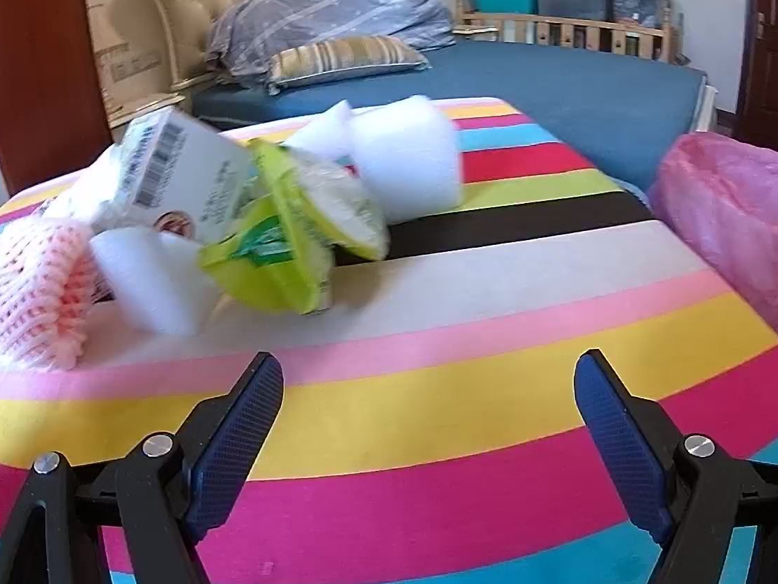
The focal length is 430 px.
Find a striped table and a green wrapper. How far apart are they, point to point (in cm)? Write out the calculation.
Striped table: at (497, 324), depth ≈ 20.1 cm
Green wrapper: at (293, 238), depth ≈ 17.9 cm
Gap in the image plane ≈ 9.9 cm
Depth gap = 20.1 − 17.9 = 2.2 cm
Total distance = √(gap in the image plane² + depth gap²) = √(9.9² + 2.2²) = 10.1 cm
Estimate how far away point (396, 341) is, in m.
0.193
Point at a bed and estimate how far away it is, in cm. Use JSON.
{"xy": [529, 92], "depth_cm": 111.3}
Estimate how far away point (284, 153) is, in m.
0.188
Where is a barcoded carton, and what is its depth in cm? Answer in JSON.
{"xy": [183, 178], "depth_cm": 17.0}
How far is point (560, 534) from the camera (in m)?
0.114
